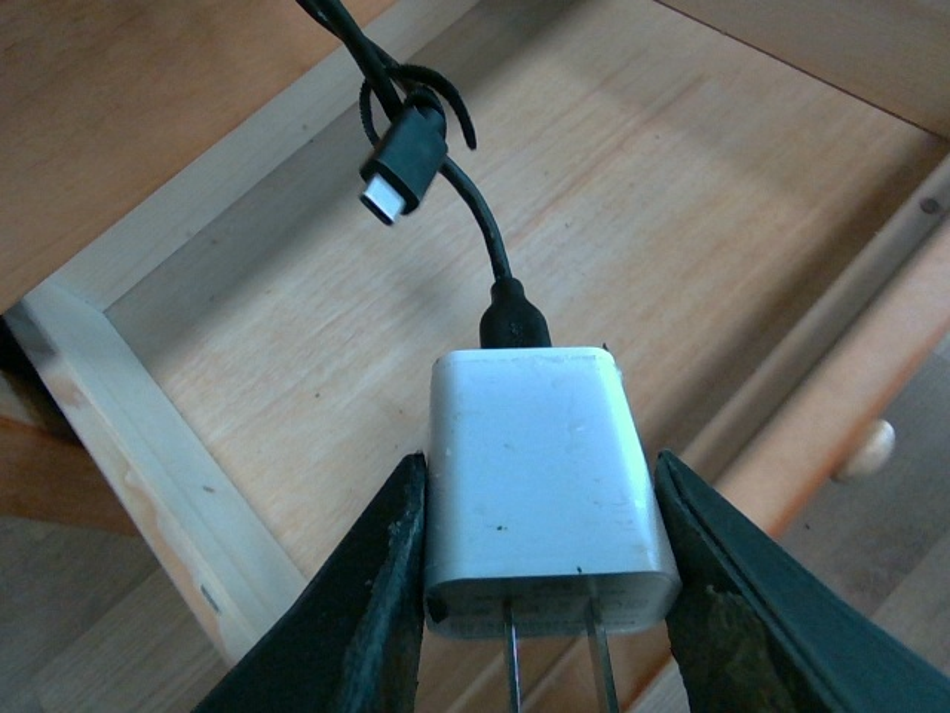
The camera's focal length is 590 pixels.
[INFO] distance camera to the plug at [549, 545]: 8.0 cm
[INFO] the plug at [549, 545] physical width: 3.3 cm
